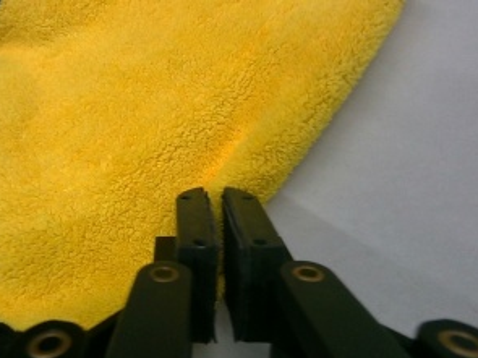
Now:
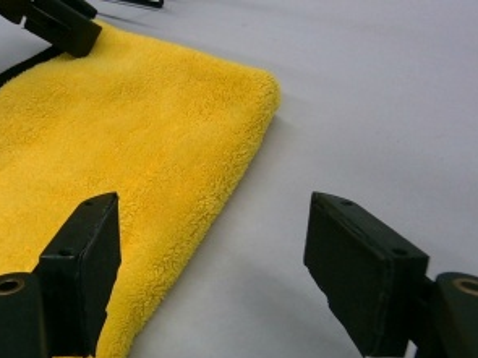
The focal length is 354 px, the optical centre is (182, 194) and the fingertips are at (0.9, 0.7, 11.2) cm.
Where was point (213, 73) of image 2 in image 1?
out of view
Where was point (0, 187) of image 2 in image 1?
[56, 73]
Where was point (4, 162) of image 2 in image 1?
[58, 47]
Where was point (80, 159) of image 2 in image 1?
[154, 39]
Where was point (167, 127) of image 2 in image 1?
[267, 0]
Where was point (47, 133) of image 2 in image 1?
[108, 10]
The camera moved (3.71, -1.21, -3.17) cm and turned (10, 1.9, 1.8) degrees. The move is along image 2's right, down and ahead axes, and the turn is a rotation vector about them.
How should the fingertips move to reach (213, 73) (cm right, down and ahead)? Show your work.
Match in image 1: out of view, so can't triangulate
Depth by eye: about 18.7 cm
Right of the camera = (x - centre x) * depth / focal length = (213 - 182) * 18.7 / 354 = 1.6 cm
Down from the camera = (y - centre y) * depth / focal length = (73 - 194) * 18.7 / 354 = -6.4 cm
From the fingertips = (right, down, depth) - fingertips = (1.6, -6.4, 18.7) - (0.9, 0.7, 11.2) = (0.7, -7.1, 7.5) cm
Between the fingers? no
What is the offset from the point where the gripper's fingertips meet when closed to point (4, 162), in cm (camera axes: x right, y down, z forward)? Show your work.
Match in image 1: (58, 47)
Lens distortion: small
With the camera's turn undone = (58, 47) rotated by (-10, -1.9, -1.8) degrees = (48, 118)
Shift in x = 48 - 4 = 44 px
Pixels from centre = 48 - 182 = -134 px
Depth = (focal length * move right - pixels from centre * move ahead) / shift = (354 * 3.71 - (-134) * (-3.17)) / 44 = (1313.34 - 424.78) / 44 = 888.56 / 44 = 20.2 cm
Right of the camera = (x - centre x) * depth / focal length = (4 - 182) * 20.2 / 354 = -10.2 cm
Down from the camera = (y - centre y) * depth / focal length = (162 - 194) * 20.2 / 354 = -1.8 cm
From the fingertips = (right, down, depth) - fingertips = (-10.2, -1.8, 20.2) - (0.9, 0.7, 11.2) = (-11.1, -2.5, 9.0) cm
Between the fingers? no
